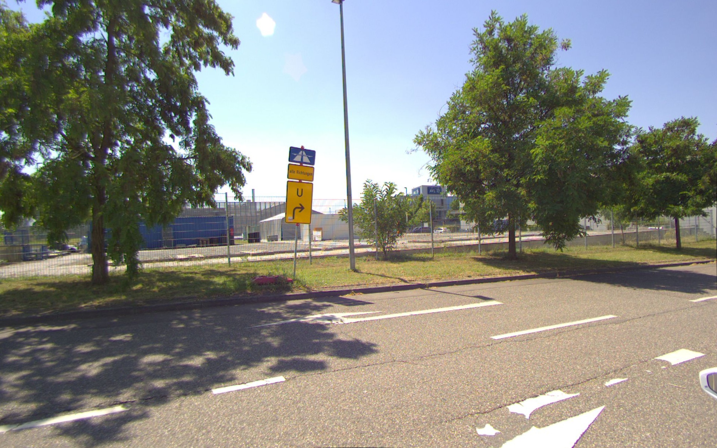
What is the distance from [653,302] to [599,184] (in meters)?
4.70

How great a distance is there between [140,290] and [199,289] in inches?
41.6

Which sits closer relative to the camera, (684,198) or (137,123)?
(137,123)

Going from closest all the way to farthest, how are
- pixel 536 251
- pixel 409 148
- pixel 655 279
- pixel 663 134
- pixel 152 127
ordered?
pixel 152 127 < pixel 655 279 < pixel 409 148 < pixel 536 251 < pixel 663 134

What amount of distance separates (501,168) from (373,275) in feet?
20.2

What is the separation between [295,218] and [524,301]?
5.02 meters

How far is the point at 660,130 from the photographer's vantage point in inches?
752

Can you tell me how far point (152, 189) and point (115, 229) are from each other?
1.18m

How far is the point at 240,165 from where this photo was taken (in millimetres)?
8588

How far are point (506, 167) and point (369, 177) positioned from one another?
5265 millimetres

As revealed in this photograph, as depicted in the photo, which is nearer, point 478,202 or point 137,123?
point 137,123

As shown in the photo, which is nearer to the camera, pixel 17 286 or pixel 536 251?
pixel 17 286

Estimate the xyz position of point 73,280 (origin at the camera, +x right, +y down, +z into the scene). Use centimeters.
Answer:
(-599, 107, 767)

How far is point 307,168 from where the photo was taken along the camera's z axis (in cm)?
818

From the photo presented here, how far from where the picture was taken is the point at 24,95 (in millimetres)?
5880

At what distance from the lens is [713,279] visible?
10.3m

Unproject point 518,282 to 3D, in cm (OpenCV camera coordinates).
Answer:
(399, 136, 933)

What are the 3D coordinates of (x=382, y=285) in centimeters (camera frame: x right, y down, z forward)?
(50, 128, 838)

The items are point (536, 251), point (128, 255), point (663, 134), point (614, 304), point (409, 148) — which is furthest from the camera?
point (663, 134)

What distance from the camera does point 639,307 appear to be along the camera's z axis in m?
6.90

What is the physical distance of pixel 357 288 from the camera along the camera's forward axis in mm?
8056

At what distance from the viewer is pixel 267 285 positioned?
772 cm

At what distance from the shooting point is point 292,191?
807 cm
